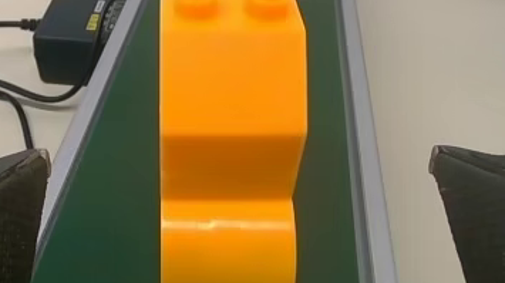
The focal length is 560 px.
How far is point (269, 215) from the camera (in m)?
0.118
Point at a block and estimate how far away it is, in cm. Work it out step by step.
Position in the image: (226, 145)
Endpoints: (160, 142), (305, 142)
Size in pixels = 305 − 160 = 145 px
True size ≈ 2.8 cm
Depth = focal length × true size ÷ size in pixels = 560 × 2.8 ÷ 145 = 10.8 cm
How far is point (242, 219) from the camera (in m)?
0.118
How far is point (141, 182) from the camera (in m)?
0.157
